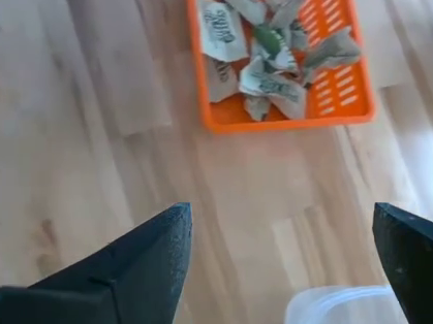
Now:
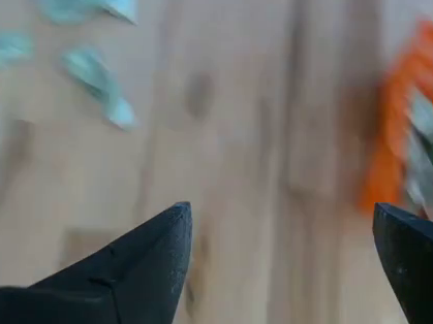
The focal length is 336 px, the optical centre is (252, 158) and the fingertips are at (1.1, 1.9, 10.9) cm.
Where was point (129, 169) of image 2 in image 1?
out of view
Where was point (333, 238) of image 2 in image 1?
[190, 170]
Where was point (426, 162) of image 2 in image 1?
[259, 55]
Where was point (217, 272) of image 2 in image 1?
[74, 250]
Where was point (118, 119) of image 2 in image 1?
out of view
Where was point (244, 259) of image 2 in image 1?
[99, 225]
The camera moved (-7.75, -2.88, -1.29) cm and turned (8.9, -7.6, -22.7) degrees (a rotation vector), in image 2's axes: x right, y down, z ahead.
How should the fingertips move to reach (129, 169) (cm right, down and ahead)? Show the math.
In image 1: out of view, so can't triangulate
Depth by eye ~ 21.9 cm
Right of the camera = (x - centre x) * depth / focal length = (129 - 252) * 21.9 / 336 = -8.0 cm
Down from the camera = (y - centre y) * depth / focal length = (169 - 158) * 21.9 / 336 = 0.7 cm
Offset = (right, down, depth) - fingertips = (-8.0, 0.7, 21.9) - (1.1, 1.9, 10.9) = (-9.1, -1.2, 11.0) cm
Between the fingers? no
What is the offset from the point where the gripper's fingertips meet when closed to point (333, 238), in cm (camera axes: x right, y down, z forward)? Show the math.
In image 1: (190, 170)
Lens distortion: small
Corrected for the turn = (190, 170) rotated by (-8.9, 7.6, 22.7) degrees = (224, 205)
Disparity in x = 224 - 333 = -109 px
Pixels from centre = 224 - 252 = -28 px
Depth = (focal length * move right - pixels from centre * move ahead) / disparity = (336 * (-7.75) - (-28) * (-1.29)) / (-109) = (-2604 - 36.12) / (-109) = -2640.12 / (-109) = 24.2 cm
Right of the camera = (x - centre x) * depth / focal length = (333 - 252) * 24.2 / 336 = 5.8 cm
Down from the camera = (y - centre y) * depth / focal length = (238 - 158) * 24.2 / 336 = 5.8 cm
Offset = (right, down, depth) - fingertips = (5.8, 5.8, 24.2) - (1.1, 1.9, 10.9) = (4.7, 3.9, 13.3) cm
Between the fingers? no
